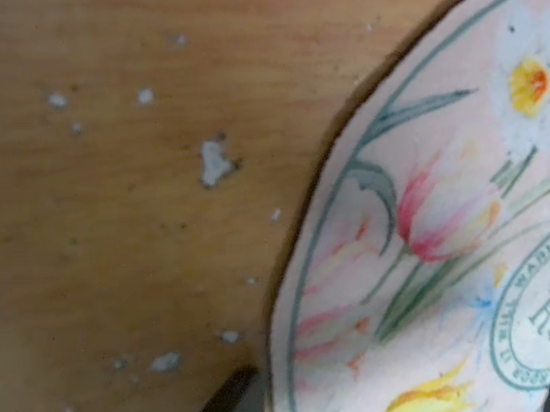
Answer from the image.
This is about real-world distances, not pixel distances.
1. The spot at pixel 446,304 is how far from the spot at pixel 402,121?
About 4.6 cm.
2. How much distance separates the camera from the spot at pixel 275,43?
About 7.7 cm.
3. Has the spot at pixel 76,64 got more than 3.7 cm of space between it and the camera? Answer yes or no.
Yes.
4. is the camera less than 20 cm away from the spot at pixel 402,121
Answer yes or no.
Yes.
5. Judging from the image, how far is the spot at pixel 272,113 from the spot at pixel 275,43?
About 1.2 cm.
6. Give me the range from the camera to the spot at pixel 369,147.
About 8.6 cm.
7. Estimate the distance from the camera to the spot at pixel 260,201.
About 8.8 cm.
8. Is the spot at pixel 272,113 nearer the camera than the spot at pixel 446,304, or is it the reverse?
The spot at pixel 272,113.
